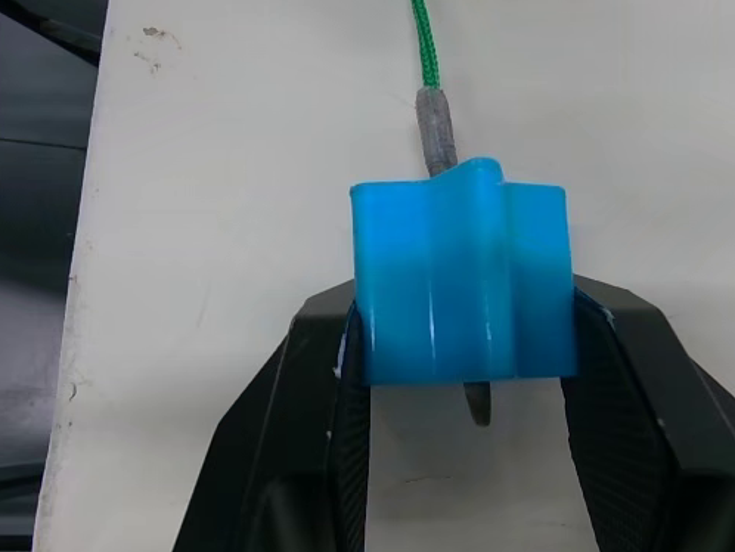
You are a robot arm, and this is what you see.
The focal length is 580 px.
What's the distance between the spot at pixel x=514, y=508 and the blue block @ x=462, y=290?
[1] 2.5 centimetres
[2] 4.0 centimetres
[2]
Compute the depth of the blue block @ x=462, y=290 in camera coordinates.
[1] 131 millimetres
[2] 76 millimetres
[2]
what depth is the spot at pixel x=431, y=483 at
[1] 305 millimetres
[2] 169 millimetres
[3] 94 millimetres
[3]
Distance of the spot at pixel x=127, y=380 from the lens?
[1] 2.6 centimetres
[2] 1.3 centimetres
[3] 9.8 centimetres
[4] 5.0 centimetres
[3]
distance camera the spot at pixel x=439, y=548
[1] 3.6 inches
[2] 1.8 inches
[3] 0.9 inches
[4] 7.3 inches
[1]
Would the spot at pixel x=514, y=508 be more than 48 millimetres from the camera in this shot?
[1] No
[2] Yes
[2]
